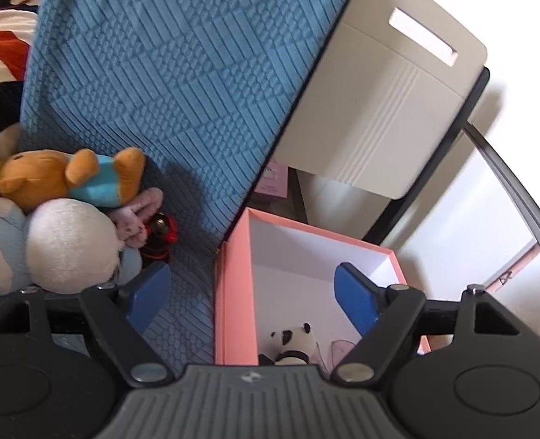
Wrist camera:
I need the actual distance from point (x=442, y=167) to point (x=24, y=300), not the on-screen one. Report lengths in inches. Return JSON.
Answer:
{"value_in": 30.9}
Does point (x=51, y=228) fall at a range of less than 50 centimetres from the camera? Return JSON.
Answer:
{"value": true}
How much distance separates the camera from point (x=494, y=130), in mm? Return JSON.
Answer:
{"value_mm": 623}
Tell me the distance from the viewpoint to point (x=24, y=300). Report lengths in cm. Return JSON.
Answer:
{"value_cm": 8.1}
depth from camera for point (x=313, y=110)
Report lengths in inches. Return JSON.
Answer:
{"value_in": 19.1}
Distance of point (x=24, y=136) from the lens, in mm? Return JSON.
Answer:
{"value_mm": 415}
